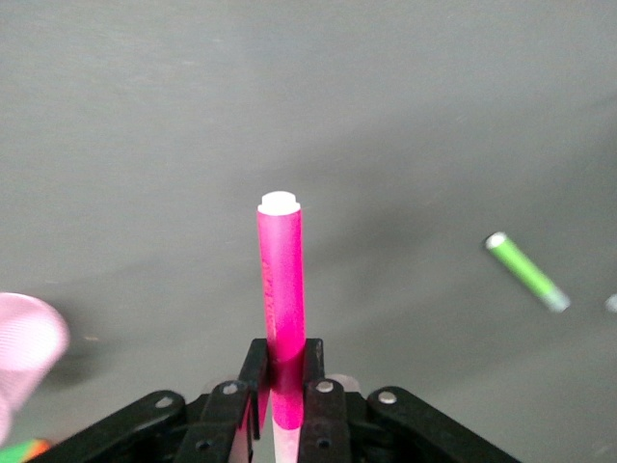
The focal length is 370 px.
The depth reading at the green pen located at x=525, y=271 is 38 cm.
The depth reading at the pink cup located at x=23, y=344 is 30 cm.
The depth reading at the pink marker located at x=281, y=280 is 13 cm.
